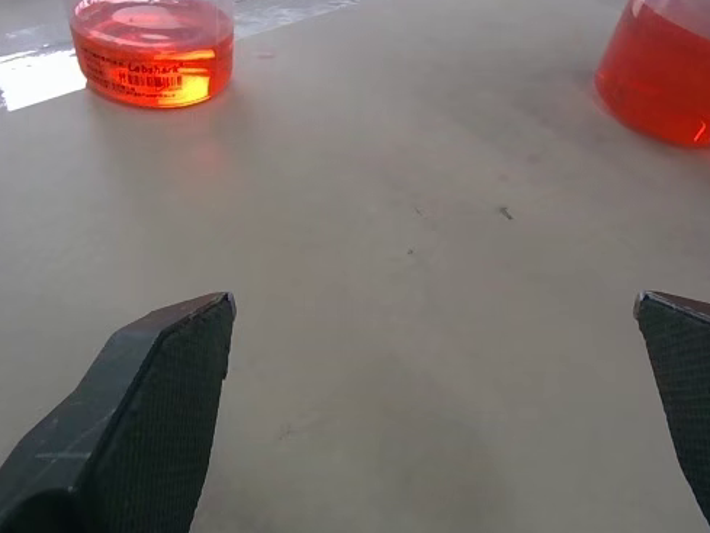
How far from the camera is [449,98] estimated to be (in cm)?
28.9

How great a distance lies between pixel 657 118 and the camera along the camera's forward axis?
0.951ft

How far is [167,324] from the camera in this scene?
7.8 cm

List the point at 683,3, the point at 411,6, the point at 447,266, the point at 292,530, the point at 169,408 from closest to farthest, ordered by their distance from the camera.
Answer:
the point at 169,408 < the point at 292,530 < the point at 447,266 < the point at 683,3 < the point at 411,6

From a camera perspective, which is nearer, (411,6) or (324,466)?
(324,466)

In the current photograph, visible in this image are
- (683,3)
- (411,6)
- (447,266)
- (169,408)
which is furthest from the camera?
(411,6)

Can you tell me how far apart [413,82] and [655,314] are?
0.23 m

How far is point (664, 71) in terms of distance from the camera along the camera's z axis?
279 mm

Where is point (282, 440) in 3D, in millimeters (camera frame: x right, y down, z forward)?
(-18, 43, 142)

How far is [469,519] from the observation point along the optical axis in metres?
0.13

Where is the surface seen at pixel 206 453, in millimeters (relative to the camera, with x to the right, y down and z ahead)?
(-22, 28, 86)

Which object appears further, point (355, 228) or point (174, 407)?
point (355, 228)

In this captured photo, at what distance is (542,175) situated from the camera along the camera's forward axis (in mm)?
255

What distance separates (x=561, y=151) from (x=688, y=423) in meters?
0.21

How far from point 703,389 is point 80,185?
0.20 m

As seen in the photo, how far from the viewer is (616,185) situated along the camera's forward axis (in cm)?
26.0

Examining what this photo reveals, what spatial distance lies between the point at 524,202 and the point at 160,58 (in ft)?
0.52

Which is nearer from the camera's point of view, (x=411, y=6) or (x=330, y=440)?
(x=330, y=440)

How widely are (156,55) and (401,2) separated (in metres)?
0.19

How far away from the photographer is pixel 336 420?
14.8 cm

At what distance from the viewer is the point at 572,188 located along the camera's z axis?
0.25 m

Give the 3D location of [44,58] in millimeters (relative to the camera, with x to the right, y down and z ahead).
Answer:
(-138, -92, 261)

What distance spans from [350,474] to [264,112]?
0.17m
